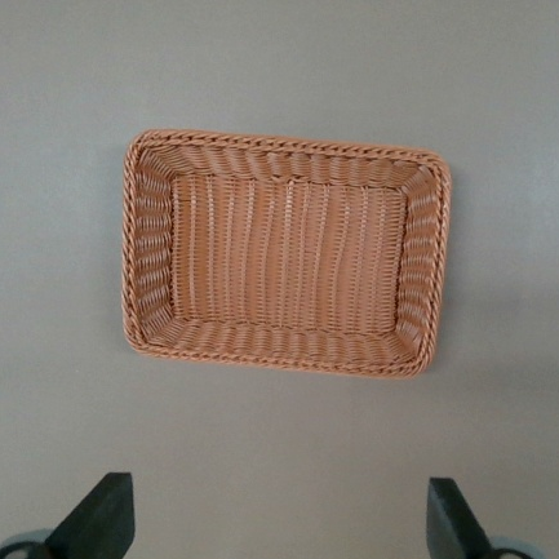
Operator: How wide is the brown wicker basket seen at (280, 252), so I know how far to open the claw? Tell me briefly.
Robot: roughly 0.245 meters
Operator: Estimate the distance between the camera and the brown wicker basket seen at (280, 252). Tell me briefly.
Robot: 0.595 meters from the camera.
